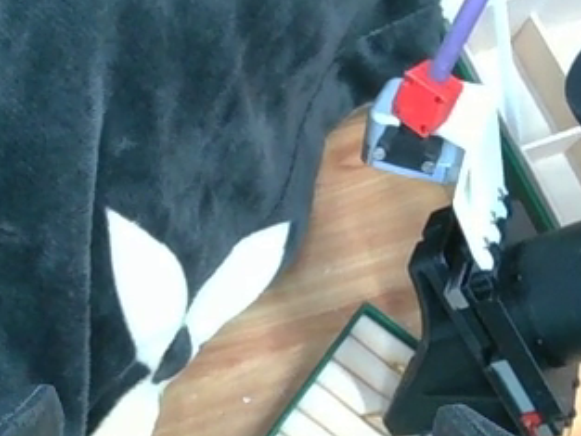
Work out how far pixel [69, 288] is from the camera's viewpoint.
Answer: 265 millimeters.
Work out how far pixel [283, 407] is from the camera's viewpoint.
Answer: 431 millimeters.
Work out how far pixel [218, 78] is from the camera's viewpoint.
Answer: 321 millimeters.
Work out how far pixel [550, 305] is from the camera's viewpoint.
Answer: 321 millimeters.
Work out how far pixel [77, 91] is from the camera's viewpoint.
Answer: 270 millimeters.
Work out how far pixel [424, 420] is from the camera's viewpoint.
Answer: 390 millimeters.
